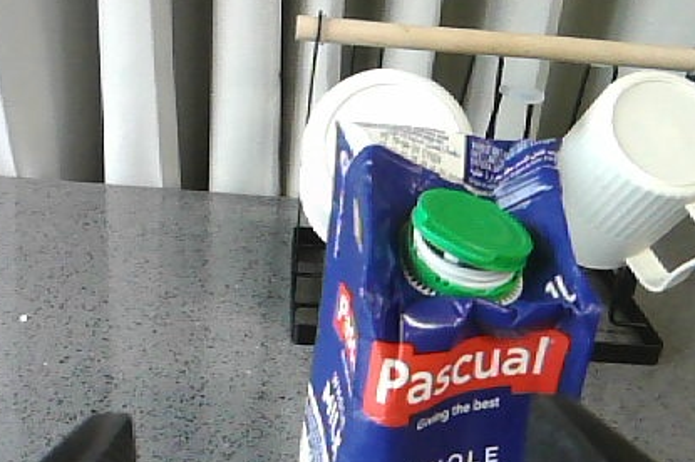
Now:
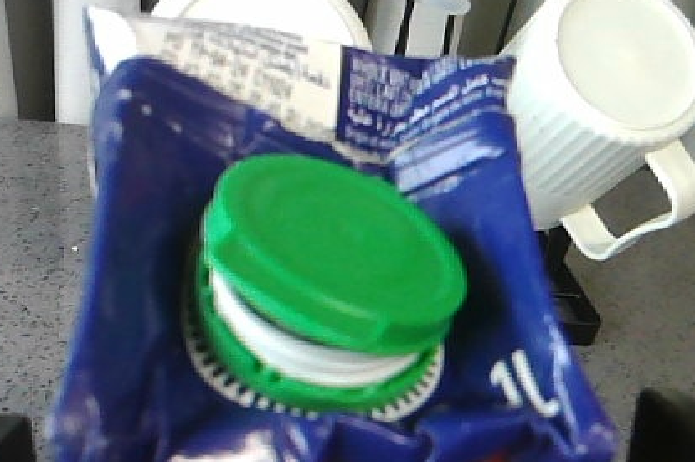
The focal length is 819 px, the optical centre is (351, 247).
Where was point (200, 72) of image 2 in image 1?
[398, 151]
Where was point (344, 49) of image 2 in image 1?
[467, 137]
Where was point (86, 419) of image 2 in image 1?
[374, 291]
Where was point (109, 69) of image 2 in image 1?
[356, 151]
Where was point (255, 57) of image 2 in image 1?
[422, 143]
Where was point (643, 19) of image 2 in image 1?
[681, 102]
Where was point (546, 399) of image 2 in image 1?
[570, 293]
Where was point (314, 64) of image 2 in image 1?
[451, 145]
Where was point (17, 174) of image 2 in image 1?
[187, 231]
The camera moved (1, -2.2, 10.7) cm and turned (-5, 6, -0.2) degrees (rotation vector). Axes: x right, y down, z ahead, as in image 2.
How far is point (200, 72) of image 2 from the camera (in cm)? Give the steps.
In image 1: (398, 151)
Lens distortion: small
With the camera's turn undone = (398, 151) rotated by (5, -6, 0.2) degrees = (313, 78)
Shift in x = 313 - 200 = 113 px
Pixels from centre = 313 - 351 = -38 px
Depth = (focal length * move right - pixels from centre * move ahead) / shift = (819 * 1 - (-38) * 10.7) / 113 = (819 - (-406.6)) / 113 = 1225.6 / 113 = 10.8 cm
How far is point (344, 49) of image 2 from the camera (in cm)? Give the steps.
In image 1: (467, 137)
Lens distortion: small
With the camera's turn undone = (467, 137) rotated by (5, -6, 0.2) degrees = (382, 65)
Shift in x = 382 - 344 = 38 px
Pixels from centre = 382 - 351 = 31 px
Depth = (focal length * move right - pixels from centre * move ahead) / shift = (819 * 1 - 31 * 10.7) / 38 = (819 - 331.7) / 38 = 487.3 / 38 = 12.8 cm
